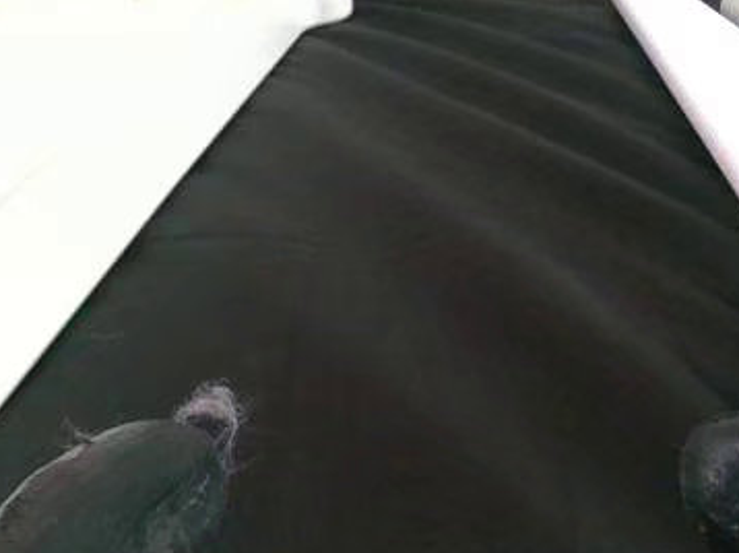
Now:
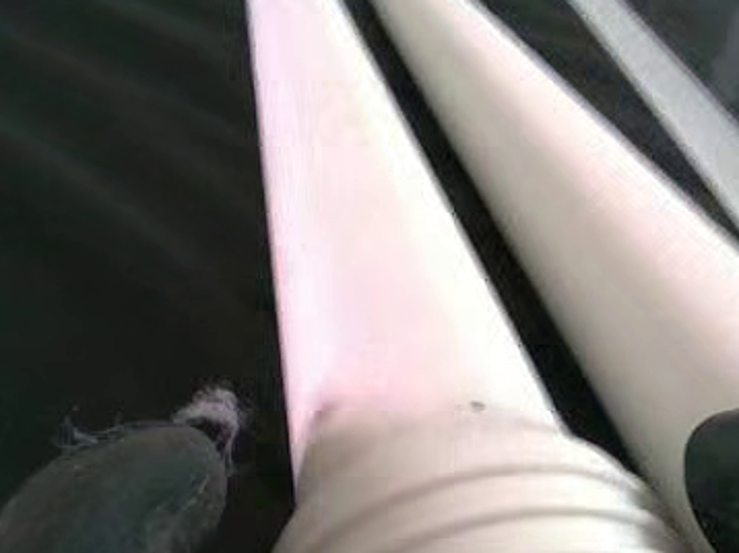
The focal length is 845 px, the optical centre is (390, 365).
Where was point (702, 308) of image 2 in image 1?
out of view
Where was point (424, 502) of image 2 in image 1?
out of view
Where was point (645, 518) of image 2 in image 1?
out of view
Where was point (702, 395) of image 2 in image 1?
out of view
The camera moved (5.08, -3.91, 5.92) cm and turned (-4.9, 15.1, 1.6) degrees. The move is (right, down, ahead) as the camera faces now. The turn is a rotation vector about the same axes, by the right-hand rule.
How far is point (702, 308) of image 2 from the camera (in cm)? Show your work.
Match in image 1: out of view, so can't triangulate
Depth by eye ≈ 13.4 cm
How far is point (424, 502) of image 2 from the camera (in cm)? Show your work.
Match in image 1: out of view, so can't triangulate
Depth by eye ≈ 8.6 cm
